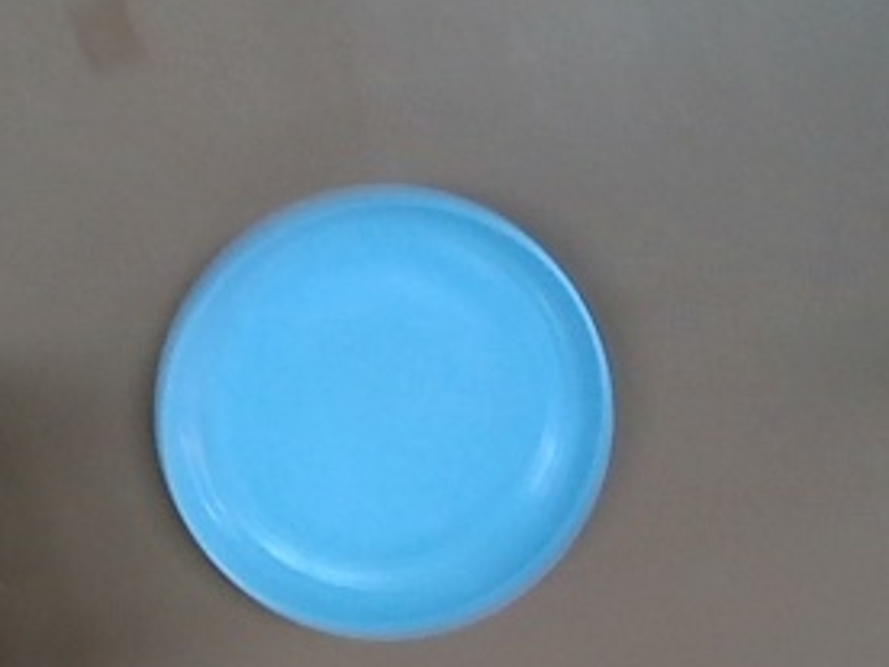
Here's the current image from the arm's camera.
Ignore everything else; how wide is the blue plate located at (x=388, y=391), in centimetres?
Looks like 19.9 centimetres.
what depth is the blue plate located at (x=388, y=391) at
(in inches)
22.0 inches or so.
